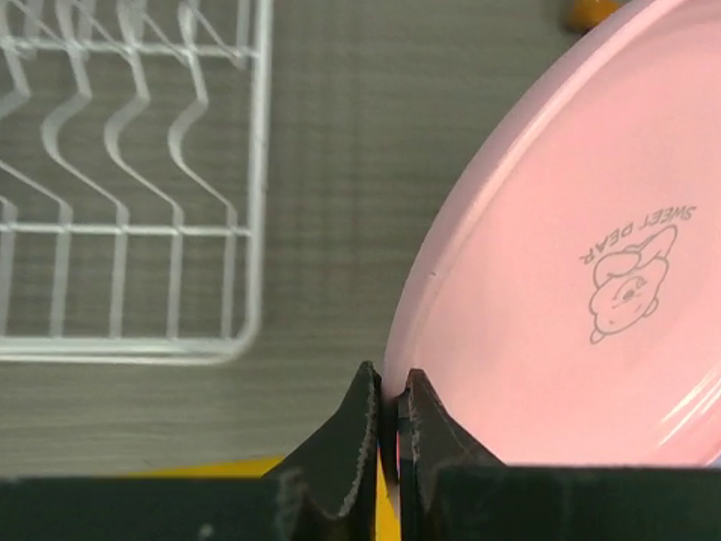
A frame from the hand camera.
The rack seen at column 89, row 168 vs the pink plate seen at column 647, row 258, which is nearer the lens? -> the pink plate
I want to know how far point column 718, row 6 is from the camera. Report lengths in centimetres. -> 12.9 cm
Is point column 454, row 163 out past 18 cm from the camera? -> yes
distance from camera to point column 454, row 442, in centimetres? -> 9.1 cm
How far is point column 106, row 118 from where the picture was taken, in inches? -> 14.8 in
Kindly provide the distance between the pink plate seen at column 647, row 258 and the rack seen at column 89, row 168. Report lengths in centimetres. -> 32.0 cm
